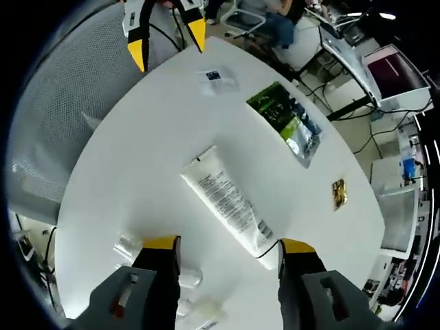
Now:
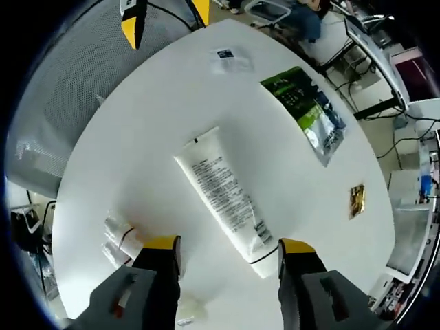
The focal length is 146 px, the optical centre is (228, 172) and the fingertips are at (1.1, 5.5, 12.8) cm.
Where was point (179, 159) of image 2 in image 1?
[185, 176]
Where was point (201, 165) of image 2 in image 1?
[206, 180]
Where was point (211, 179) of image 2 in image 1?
[216, 191]
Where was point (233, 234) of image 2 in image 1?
[240, 235]
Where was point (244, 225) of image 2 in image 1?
[249, 225]
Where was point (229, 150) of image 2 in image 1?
[228, 165]
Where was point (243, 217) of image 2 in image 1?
[247, 219]
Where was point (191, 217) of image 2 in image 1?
[201, 225]
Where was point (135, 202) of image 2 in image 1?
[144, 221]
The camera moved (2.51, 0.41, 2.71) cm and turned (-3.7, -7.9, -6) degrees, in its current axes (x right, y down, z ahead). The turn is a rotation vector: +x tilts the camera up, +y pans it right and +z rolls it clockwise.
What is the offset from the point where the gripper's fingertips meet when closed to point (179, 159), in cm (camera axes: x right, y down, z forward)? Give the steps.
In image 1: (185, 176)
Lens distortion: small
Corrected for the turn = (185, 176) rotated by (3.7, 7.9, 6) degrees = (206, 163)
Disparity in x = 206 - 179 = 27 px
Pixels from centre = 206 - 228 = -22 px
Depth = (focal length * move right - pixels from centre * move ahead) / disparity = (146 * 2.51 - (-22) * 2.71) / 27 = (366.46 - (-59.62)) / 27 = 426.08 / 27 = 15.8 cm
Right of the camera: about -5.6 cm
Down from the camera: about -1.5 cm
Offset = (right, down, depth) - fingertips = (-5.6, -1.5, 15.8) - (1.1, 5.5, 12.8) = (-6.7, -7.0, 3.0) cm
Between the fingers? no
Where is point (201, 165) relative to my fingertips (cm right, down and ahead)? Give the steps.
In image 1: (206, 180)
Lens distortion: small
Corrected for the turn = (206, 180) rotated by (3.7, 7.9, 6) degrees = (226, 169)
Disparity in x = 226 - 201 = 25 px
Pixels from centre = 226 - 228 = -2 px
Depth = (focal length * move right - pixels from centre * move ahead) / disparity = (146 * 2.51 - (-2) * 2.71) / 25 = (366.46 - (-5.42)) / 25 = 371.88 / 25 = 14.9 cm
Right of the camera = (x - centre x) * depth / focal length = (201 - 228) * 14.9 / 146 = -2.8 cm
Down from the camera = (y - centre y) * depth / focal length = (165 - 172) * 14.9 / 146 = -0.7 cm
Offset = (right, down, depth) - fingertips = (-2.8, -0.7, 14.9) - (1.1, 5.5, 12.8) = (-3.9, -6.2, 2.1) cm
Between the fingers? no
